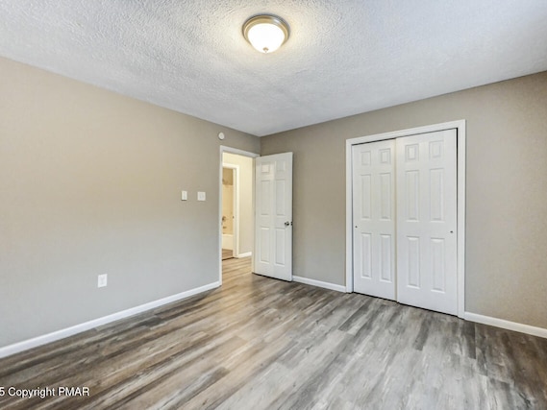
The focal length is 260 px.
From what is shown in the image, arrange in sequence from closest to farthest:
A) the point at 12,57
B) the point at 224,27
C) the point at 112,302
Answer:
the point at 224,27 < the point at 12,57 < the point at 112,302

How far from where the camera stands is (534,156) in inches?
92.8

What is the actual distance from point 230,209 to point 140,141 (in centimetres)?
439

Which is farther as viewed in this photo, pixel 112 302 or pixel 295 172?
pixel 295 172

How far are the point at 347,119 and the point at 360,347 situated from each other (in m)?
2.76

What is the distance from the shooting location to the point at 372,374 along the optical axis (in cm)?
184

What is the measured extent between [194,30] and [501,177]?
3044mm

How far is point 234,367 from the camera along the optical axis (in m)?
1.93

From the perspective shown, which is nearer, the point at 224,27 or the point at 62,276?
the point at 224,27

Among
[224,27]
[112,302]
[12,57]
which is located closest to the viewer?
[224,27]

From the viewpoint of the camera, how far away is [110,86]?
2.64m

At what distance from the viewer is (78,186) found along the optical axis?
2506mm

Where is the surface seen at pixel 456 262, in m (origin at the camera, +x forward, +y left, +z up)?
(2.74, -1.97, -0.62)

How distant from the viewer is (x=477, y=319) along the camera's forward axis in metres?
2.60

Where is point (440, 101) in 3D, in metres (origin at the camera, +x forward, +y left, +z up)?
(2.82, -1.86, 1.15)

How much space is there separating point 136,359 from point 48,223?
1.45m

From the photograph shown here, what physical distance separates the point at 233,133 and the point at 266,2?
2.57 metres

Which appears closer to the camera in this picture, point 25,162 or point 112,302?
point 25,162

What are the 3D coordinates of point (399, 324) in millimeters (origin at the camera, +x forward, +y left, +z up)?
(2610, -1293, -1221)

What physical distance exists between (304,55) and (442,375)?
2.64 m

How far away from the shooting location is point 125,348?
7.22ft

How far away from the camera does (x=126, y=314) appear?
2.82m

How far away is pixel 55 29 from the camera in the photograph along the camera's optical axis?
1.81m
